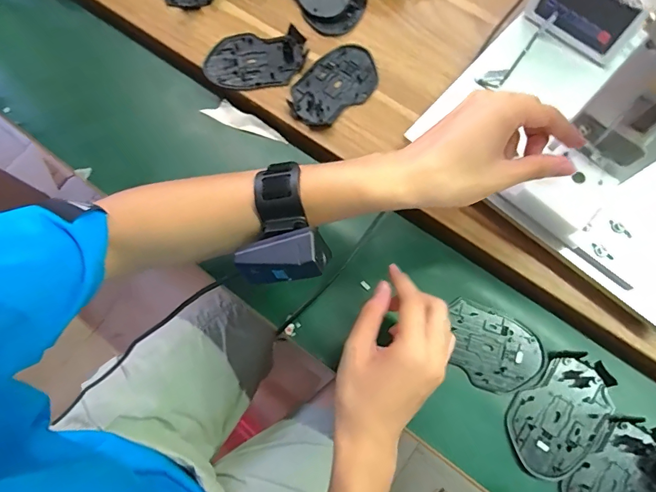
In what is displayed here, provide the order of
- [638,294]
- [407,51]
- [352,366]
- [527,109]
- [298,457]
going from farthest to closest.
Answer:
[298,457]
[407,51]
[638,294]
[352,366]
[527,109]

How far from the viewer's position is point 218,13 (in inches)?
19.41

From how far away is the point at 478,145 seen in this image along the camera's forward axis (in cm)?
28.7

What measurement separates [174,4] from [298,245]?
389 millimetres

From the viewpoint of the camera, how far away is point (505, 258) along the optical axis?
412 mm

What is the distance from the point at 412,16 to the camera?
501 mm

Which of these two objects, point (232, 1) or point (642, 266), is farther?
point (232, 1)

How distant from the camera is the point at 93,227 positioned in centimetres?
30.8

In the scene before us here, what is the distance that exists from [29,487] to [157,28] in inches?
18.42

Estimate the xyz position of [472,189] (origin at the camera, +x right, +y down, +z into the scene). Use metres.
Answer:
(0.106, -0.041, 0.298)

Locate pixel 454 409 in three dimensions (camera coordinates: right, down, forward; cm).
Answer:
(12.2, 15.8, 39.5)

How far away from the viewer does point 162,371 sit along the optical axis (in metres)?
0.552

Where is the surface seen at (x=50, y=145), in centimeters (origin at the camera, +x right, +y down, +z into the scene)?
(-32.4, -11.7, 48.4)

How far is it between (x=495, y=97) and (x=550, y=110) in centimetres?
4.1

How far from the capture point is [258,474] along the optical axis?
21.23 inches

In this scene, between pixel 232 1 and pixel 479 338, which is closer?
pixel 479 338

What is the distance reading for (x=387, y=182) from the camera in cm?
29.8

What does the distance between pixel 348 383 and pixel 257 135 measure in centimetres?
29.9

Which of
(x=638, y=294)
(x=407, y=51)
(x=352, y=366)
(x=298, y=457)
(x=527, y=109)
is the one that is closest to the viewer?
(x=527, y=109)

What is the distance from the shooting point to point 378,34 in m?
0.485

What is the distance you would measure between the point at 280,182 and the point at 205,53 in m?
0.263

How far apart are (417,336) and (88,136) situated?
1.436 feet

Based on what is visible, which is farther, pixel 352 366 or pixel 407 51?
pixel 407 51
